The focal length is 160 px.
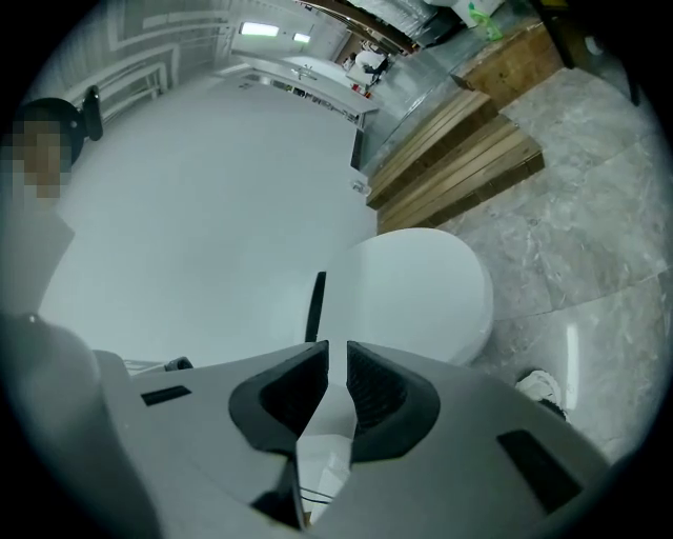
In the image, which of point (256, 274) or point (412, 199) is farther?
point (412, 199)

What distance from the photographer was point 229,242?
25.43 inches

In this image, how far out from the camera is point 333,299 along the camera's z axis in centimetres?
48.8

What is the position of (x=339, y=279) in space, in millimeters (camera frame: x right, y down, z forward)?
(10, 43, 503)

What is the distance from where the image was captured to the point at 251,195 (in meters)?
0.755

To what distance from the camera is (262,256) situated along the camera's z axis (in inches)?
27.65

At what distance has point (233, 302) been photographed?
0.590m

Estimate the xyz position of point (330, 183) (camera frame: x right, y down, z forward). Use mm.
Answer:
(-36, -576, 1038)

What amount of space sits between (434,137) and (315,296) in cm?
100.2

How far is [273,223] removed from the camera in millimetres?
773

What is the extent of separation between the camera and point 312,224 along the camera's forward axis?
877mm

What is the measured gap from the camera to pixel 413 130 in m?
0.812

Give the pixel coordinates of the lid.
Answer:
(422, 296)

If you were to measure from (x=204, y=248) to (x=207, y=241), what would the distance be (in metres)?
0.037

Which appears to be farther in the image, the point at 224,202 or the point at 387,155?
the point at 387,155

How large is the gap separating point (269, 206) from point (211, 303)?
551 millimetres

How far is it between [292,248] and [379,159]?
986 mm
